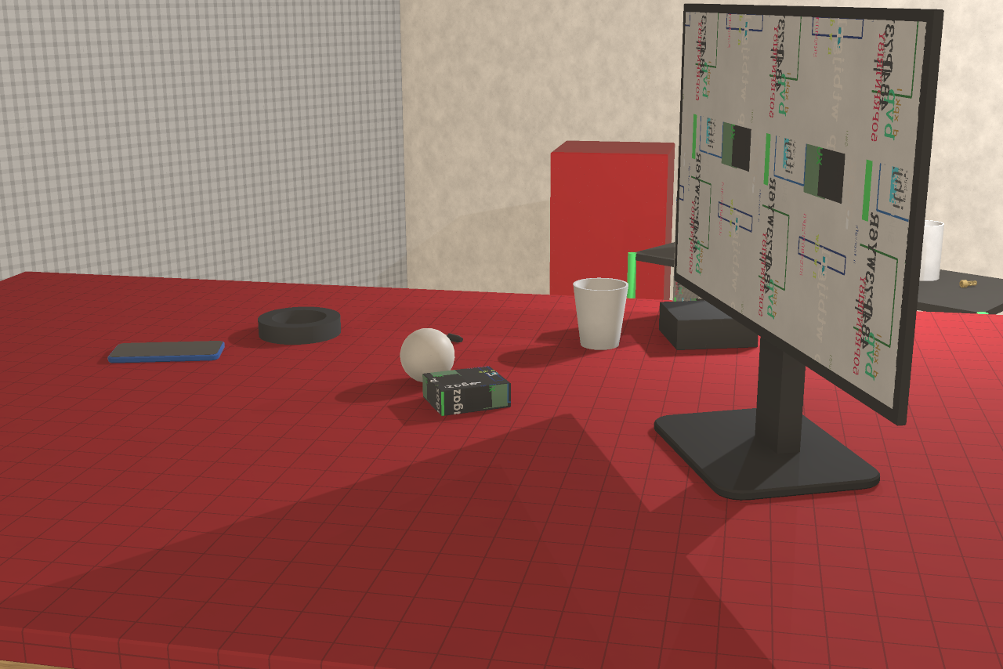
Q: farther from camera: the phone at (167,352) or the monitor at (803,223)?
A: phone
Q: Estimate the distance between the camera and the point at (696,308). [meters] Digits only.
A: 1.66
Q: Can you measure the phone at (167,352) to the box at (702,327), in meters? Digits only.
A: 0.71
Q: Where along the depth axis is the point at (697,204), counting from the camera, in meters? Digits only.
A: 1.37
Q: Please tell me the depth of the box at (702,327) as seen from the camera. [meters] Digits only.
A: 1.61
